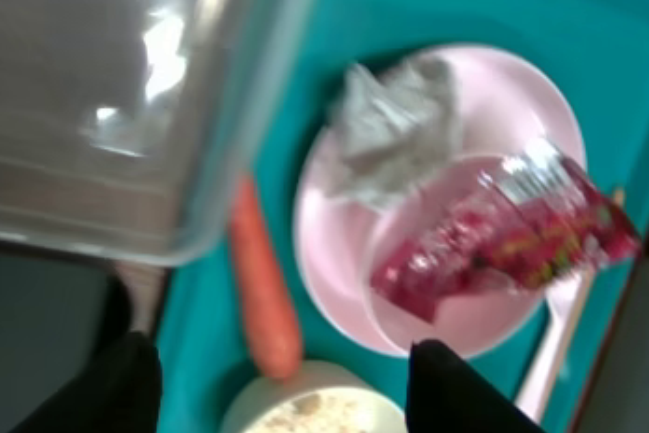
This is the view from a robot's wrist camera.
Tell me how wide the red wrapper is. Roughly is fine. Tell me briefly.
The red wrapper: about 6 centimeters.
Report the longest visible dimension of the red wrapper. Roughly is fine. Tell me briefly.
It's about 12 centimeters long.
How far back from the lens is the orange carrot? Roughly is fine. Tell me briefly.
That's 32 centimeters.
